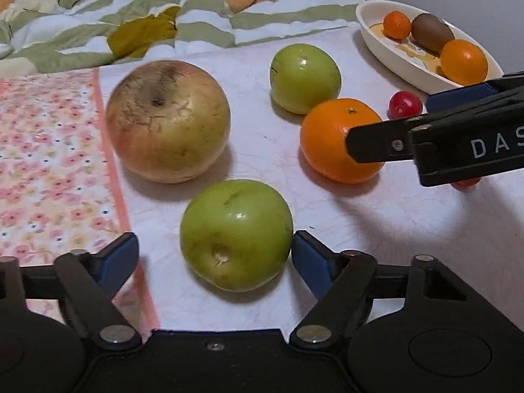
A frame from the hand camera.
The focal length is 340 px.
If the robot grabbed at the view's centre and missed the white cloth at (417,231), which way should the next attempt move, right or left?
Right.
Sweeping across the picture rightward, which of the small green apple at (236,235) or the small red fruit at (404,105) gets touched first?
The small green apple.
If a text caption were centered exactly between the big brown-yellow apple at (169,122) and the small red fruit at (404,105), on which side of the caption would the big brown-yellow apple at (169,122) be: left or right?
Left.
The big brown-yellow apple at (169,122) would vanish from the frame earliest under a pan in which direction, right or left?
Right.
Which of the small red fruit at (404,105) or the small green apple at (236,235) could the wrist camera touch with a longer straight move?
The small red fruit.
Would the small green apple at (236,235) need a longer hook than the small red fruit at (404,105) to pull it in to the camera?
No.
